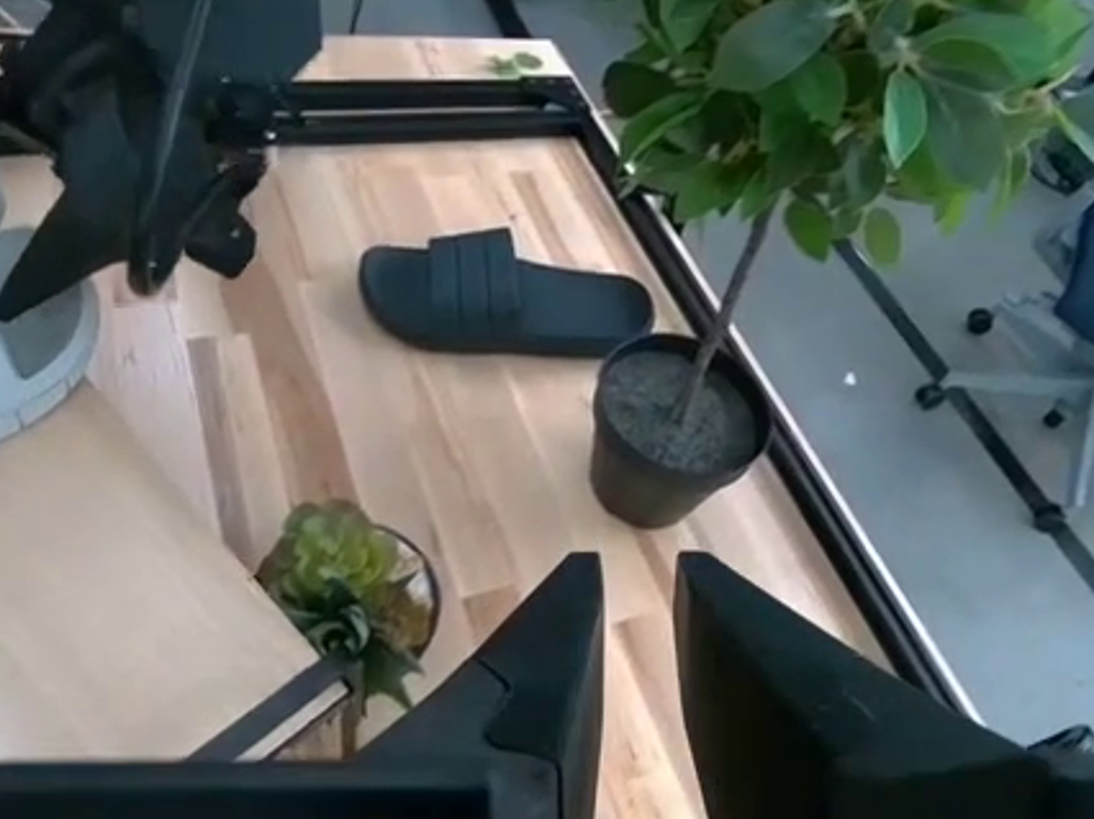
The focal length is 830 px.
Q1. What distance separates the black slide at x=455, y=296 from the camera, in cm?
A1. 65.2cm.

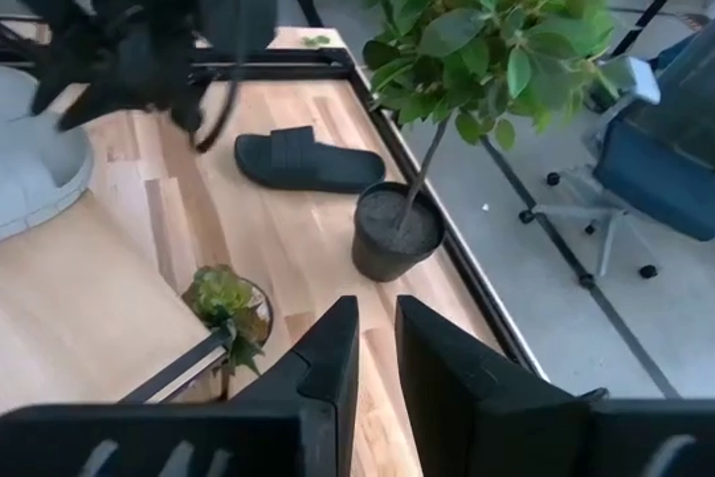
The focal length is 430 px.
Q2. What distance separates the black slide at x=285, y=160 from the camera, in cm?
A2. 65.2cm.

